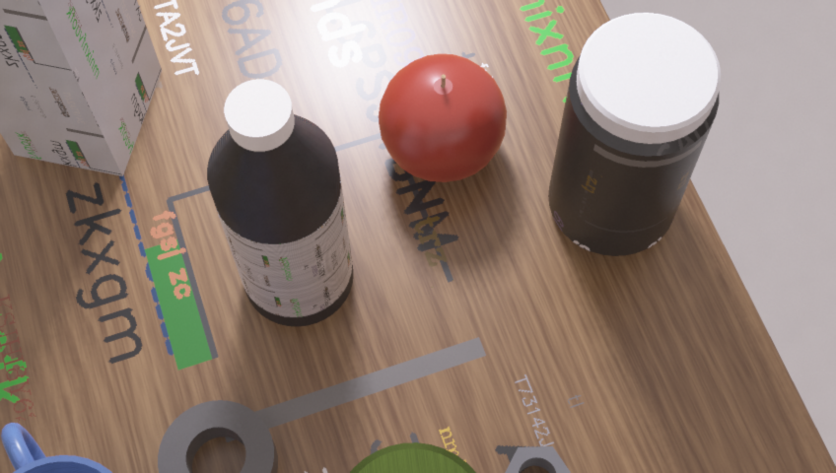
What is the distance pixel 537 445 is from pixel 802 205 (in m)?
1.230

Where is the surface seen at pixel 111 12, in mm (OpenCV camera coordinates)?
(-169, -124, 673)

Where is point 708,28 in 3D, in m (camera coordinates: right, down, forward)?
(0.457, -0.328, 1.916)

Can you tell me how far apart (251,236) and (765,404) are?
301 millimetres

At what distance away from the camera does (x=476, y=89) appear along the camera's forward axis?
68.9 cm

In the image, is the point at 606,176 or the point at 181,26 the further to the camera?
the point at 181,26

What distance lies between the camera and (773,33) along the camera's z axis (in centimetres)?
191.1

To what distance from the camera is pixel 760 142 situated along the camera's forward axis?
1826mm

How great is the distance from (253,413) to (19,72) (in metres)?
0.221

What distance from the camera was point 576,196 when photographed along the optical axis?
0.669m

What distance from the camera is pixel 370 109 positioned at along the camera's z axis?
0.760 meters

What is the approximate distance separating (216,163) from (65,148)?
18.1cm

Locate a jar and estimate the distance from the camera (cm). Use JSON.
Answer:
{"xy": [632, 132], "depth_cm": 59.0}

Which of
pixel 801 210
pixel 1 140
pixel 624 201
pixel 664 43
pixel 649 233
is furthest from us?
pixel 801 210

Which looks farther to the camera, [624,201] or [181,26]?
[181,26]

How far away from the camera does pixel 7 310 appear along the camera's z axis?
0.704 m

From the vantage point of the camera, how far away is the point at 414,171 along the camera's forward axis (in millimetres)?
706

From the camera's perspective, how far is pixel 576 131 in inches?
24.47
